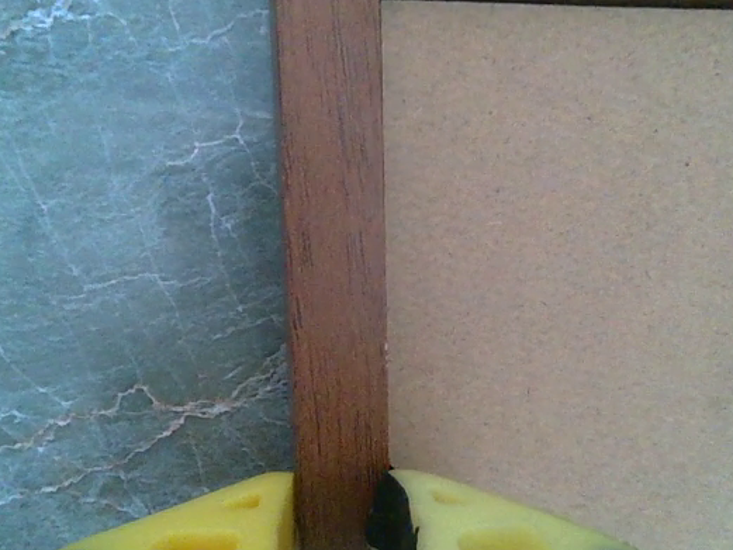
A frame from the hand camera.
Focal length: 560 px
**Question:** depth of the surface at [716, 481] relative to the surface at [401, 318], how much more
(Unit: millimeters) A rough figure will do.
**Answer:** 23 millimetres

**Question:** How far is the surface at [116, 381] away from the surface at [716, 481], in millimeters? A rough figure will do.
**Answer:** 127 millimetres

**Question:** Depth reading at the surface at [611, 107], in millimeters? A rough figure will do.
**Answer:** 102 millimetres

